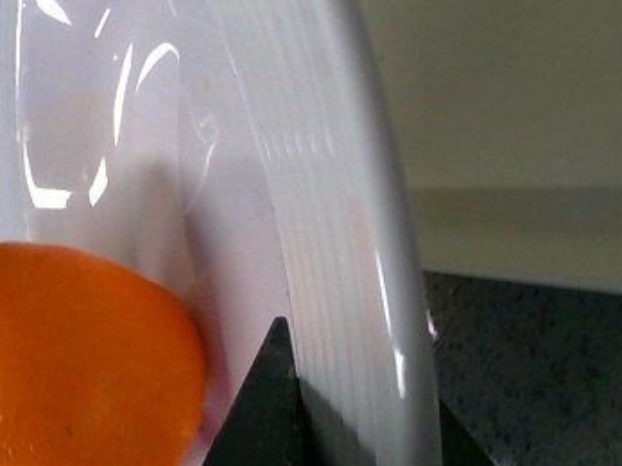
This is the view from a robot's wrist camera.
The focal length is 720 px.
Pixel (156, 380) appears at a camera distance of 14.3 cm.
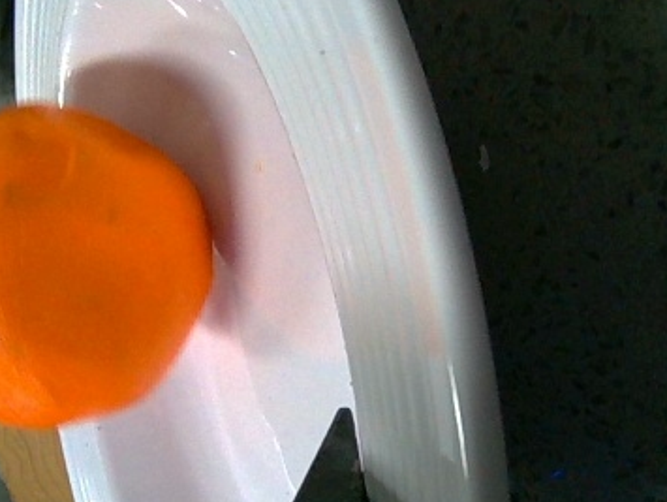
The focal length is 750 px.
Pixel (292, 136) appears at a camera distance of 8.1 cm.
